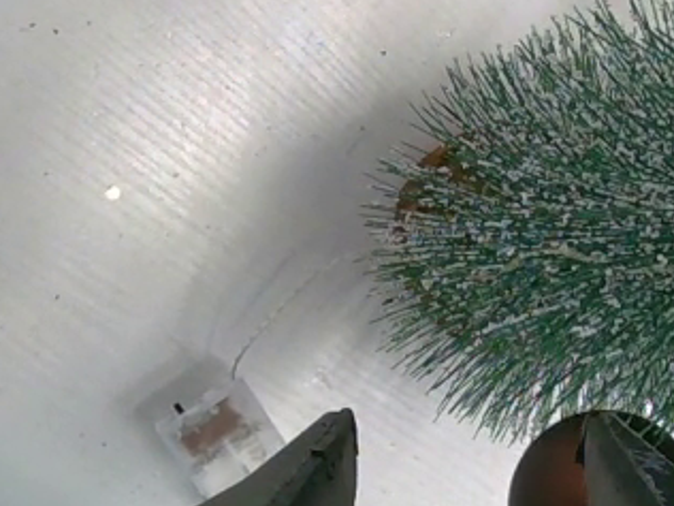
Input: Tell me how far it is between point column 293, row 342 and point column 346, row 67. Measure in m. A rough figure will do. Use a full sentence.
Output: From point column 293, row 342 to point column 346, row 67 it is 0.10m.
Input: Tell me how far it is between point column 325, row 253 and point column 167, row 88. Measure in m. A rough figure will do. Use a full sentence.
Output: From point column 325, row 253 to point column 167, row 88 it is 0.08m.
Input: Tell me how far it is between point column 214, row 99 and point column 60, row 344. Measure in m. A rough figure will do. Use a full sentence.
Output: From point column 214, row 99 to point column 60, row 344 it is 0.10m.
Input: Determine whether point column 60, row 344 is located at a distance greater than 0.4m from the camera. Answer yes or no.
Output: No.
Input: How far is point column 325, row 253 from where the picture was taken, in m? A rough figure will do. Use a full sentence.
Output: The distance from the camera to point column 325, row 253 is 0.32m.
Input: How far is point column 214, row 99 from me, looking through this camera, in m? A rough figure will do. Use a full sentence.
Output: The range from the camera to point column 214, row 99 is 0.30m.
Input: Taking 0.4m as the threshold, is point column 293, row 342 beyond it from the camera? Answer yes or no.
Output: No.
